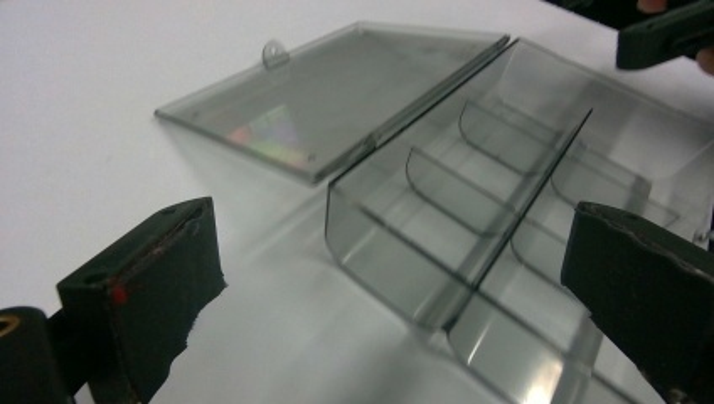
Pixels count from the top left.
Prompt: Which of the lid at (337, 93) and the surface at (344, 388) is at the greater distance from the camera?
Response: the lid at (337, 93)

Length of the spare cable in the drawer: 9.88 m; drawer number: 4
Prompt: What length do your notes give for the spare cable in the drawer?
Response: 9.88 m

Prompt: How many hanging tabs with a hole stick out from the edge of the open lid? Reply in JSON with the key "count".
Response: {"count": 1}

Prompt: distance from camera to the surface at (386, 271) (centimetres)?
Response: 13.8 cm

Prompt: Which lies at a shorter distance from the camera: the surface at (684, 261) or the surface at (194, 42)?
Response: the surface at (684, 261)

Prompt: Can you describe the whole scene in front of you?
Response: A clear compartment box lies open on a white surface, with its flat lid folded out to one side. Dividers split the inside of the box into sections. My dark gripper fingers show at the lower left and right, and part of another dark object is at the top right with what look like fingertips beside it.

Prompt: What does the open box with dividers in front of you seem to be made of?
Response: It seems to be made of clear plastic.

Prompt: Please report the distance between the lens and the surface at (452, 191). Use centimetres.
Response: 19.9 cm

